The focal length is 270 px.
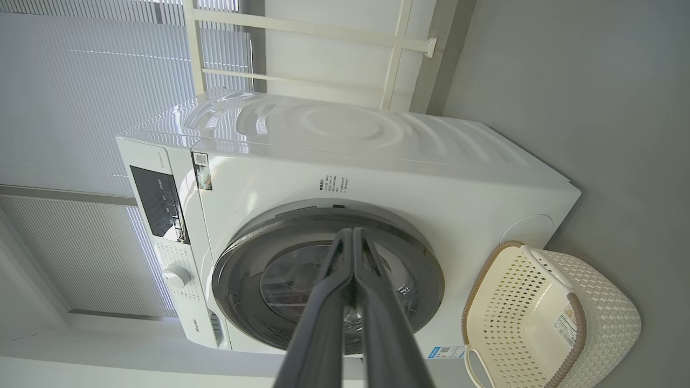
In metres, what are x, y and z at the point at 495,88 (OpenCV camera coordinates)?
(0.477, -0.394, 0.816)

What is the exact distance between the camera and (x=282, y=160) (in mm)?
440

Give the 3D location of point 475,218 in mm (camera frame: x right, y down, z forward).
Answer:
(246, 9, 493)

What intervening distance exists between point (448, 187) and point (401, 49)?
961 mm

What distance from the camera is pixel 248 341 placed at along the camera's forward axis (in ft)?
2.282

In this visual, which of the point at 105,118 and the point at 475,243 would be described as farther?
the point at 105,118

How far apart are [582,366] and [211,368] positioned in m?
2.251

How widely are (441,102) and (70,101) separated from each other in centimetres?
177.2

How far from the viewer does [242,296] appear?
0.555m

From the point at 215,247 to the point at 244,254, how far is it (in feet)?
0.290

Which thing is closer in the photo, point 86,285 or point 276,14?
point 276,14

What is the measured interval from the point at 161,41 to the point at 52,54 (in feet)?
1.728

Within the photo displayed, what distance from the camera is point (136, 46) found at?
1137 millimetres

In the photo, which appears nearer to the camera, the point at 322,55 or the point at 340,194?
the point at 340,194

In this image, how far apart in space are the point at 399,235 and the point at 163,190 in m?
0.424

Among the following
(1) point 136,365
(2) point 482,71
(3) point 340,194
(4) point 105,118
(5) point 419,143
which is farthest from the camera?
(1) point 136,365

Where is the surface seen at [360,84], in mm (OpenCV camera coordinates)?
(81, -602, 1232)

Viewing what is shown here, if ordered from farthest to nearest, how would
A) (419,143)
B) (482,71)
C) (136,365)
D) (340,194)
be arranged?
(136,365)
(482,71)
(419,143)
(340,194)

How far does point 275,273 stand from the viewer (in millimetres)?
565

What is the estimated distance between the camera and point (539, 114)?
628 millimetres

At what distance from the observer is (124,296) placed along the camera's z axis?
2.019 metres

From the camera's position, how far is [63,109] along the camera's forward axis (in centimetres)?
125.8

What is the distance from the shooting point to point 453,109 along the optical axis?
1.094 meters
